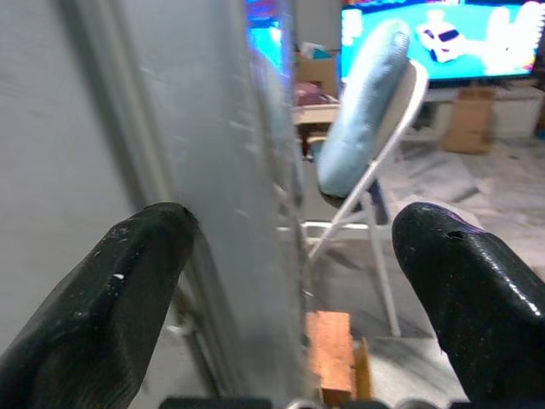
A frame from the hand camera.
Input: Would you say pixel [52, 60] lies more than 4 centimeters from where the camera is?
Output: yes
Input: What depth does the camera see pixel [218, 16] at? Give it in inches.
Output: Approximately 3.0 inches.
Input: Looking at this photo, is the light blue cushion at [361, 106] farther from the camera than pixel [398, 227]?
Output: yes
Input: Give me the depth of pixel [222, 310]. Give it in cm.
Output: The camera is 12.0 centimeters from pixel [222, 310].
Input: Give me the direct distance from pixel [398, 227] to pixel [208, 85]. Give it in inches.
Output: Roughly 2.7 inches in a straight line.
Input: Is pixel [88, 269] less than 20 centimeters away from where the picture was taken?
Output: yes
